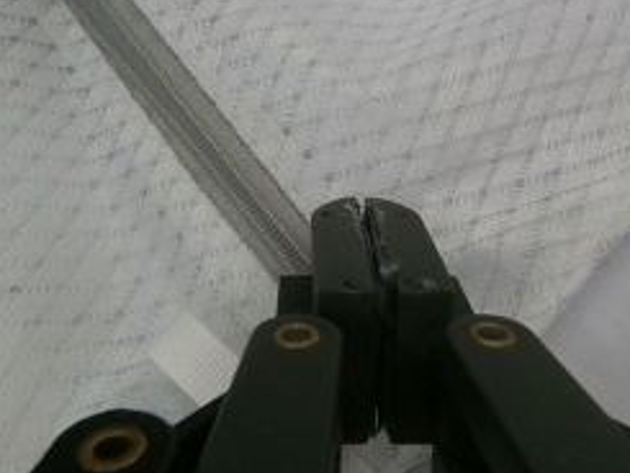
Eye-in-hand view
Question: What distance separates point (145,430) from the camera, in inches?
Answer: 2.2

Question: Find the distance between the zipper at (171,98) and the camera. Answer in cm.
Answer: 12.8

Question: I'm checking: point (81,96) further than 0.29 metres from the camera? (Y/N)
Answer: N

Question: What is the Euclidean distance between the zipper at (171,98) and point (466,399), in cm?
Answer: 9.6

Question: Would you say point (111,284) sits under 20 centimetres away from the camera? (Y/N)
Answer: Y

